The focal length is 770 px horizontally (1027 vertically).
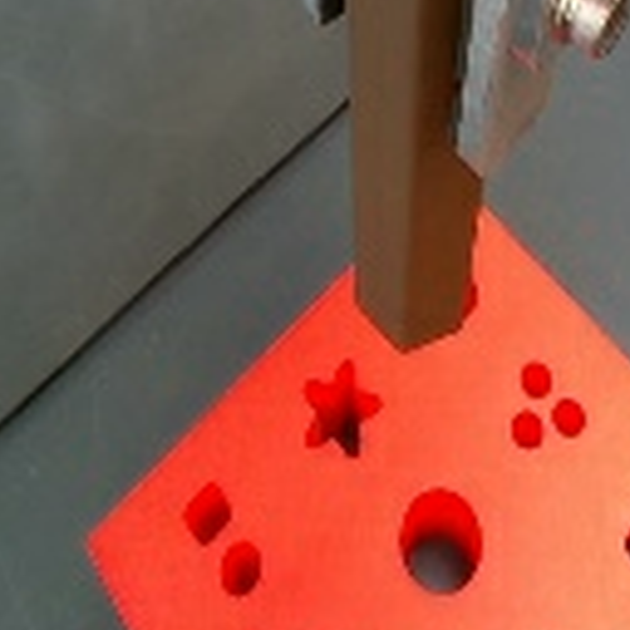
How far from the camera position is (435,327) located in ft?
0.667

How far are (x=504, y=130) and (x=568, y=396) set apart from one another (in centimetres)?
24.8

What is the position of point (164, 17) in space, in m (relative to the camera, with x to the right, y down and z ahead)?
(-0.086, -0.129, 0.438)

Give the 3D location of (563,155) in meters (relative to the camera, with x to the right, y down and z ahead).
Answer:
(0.157, -0.076, 0.473)

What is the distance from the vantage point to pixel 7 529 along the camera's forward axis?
421mm

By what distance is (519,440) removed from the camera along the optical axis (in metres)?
0.373

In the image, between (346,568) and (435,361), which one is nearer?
(346,568)

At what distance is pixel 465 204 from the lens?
170 mm

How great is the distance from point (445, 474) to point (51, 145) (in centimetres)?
24.6

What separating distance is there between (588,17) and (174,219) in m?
0.372

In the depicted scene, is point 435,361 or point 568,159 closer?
point 435,361

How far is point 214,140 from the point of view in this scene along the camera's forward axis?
463 millimetres

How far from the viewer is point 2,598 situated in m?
0.407

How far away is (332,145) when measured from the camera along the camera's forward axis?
0.495 metres

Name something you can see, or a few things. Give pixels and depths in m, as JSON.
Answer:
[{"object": "red block", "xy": [499, 627], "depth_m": 0.326}]

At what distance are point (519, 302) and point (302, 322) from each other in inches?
4.27

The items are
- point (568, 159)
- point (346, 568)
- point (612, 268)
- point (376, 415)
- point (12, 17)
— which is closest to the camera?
point (346, 568)

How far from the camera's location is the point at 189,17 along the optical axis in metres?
0.445
